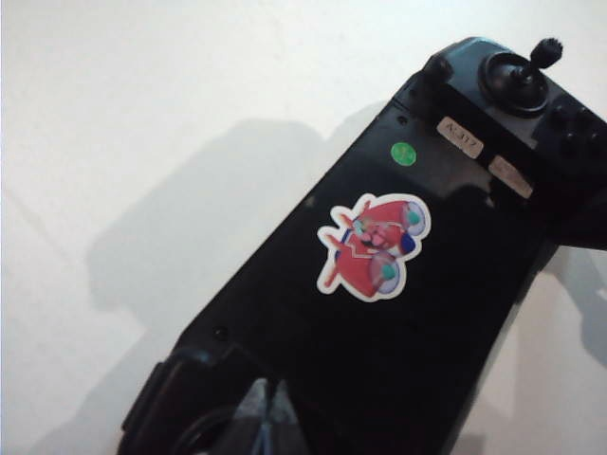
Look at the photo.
Lining my fingers up with the red cartoon sticker located at x=372, y=245 takes a sideways move of 29 mm right.
In the gripper's own frame, the red cartoon sticker located at x=372, y=245's up/down displacement from the approach line is 6 mm up.
